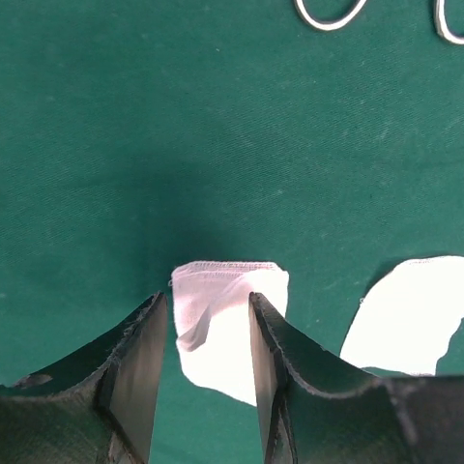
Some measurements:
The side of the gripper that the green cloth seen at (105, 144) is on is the left.
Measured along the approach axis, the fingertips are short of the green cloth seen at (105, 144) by 2.5 cm.
